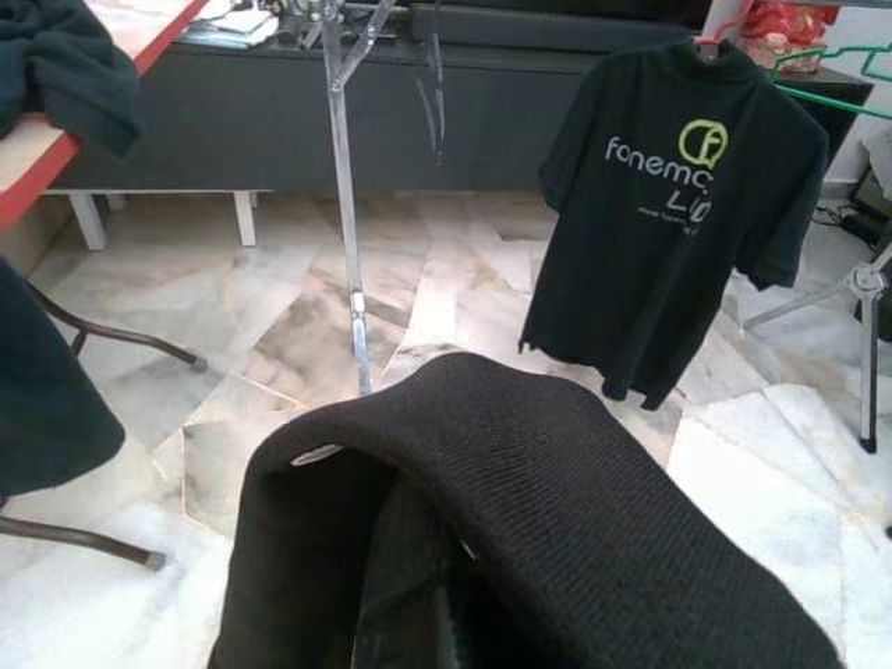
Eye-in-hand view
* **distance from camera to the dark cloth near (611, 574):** 6.3cm
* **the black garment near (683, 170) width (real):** 44.3cm
